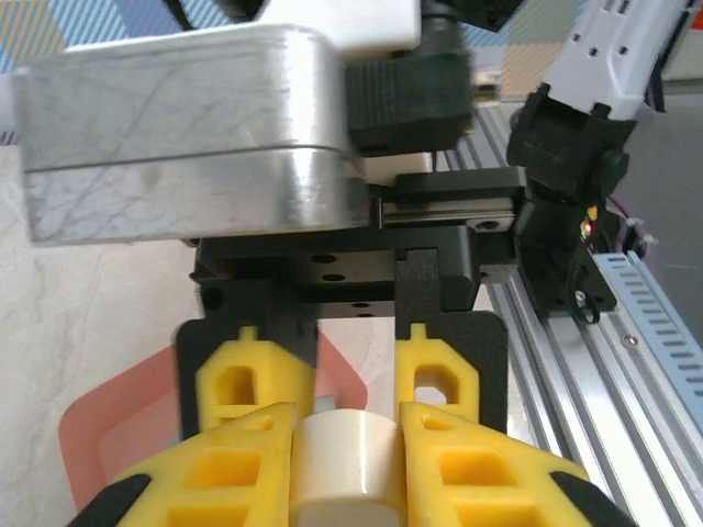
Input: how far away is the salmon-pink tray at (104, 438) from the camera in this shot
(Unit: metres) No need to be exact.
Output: 0.31 metres
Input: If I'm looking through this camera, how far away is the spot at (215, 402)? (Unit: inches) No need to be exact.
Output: 4 inches
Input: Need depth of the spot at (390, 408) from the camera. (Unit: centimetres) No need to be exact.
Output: 32 centimetres
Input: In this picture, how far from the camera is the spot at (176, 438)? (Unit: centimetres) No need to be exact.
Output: 31 centimetres
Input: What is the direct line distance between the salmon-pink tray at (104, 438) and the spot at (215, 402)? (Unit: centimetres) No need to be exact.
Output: 27 centimetres
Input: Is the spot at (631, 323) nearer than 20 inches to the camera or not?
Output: yes
